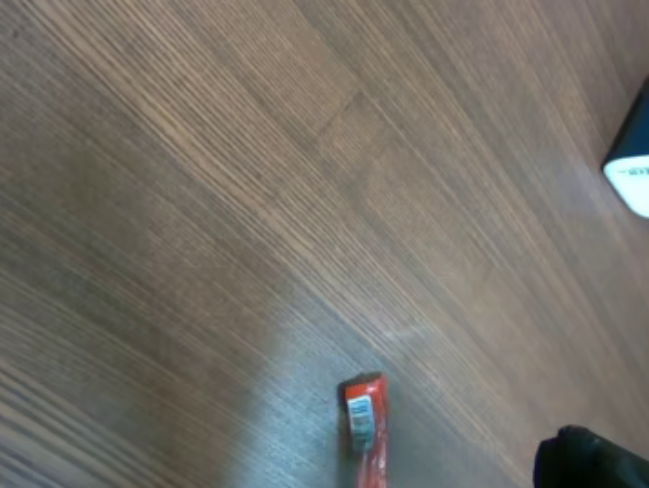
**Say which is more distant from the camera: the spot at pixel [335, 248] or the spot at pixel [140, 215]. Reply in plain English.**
The spot at pixel [335, 248] is further.

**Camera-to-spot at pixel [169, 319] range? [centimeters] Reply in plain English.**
Somewhere near 28.7 centimeters.

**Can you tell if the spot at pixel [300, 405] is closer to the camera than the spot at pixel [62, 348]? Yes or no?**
no

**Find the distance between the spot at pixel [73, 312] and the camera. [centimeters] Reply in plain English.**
I'd estimate 25.8 centimeters.

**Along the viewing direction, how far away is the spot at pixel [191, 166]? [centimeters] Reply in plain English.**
Depth: 28.1 centimeters.

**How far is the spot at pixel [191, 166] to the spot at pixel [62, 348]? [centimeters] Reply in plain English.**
10.4 centimeters or so.

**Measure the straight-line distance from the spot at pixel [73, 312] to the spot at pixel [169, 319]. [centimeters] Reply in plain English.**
Close to 4.7 centimeters.

